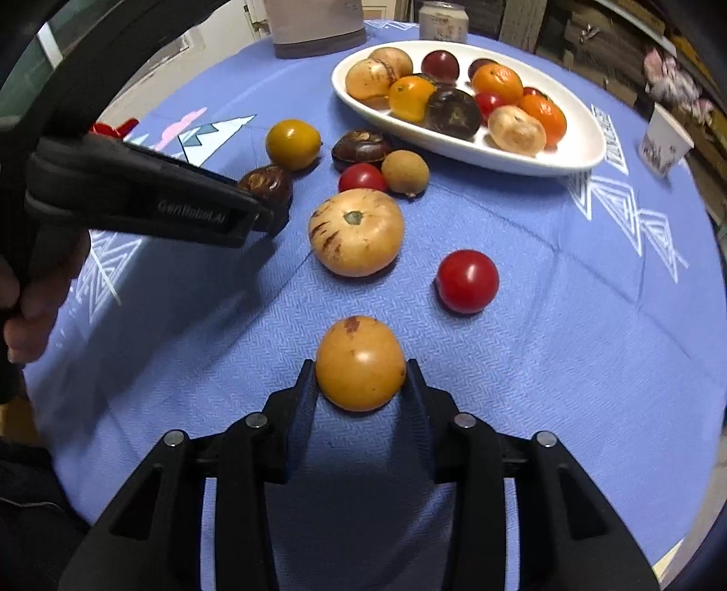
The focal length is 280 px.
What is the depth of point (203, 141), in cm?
22.2
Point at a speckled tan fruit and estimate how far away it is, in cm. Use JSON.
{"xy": [359, 358], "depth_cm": 10.4}
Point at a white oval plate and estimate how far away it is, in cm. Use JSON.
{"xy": [574, 154], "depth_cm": 15.6}
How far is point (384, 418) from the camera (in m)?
0.118
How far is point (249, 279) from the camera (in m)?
0.151
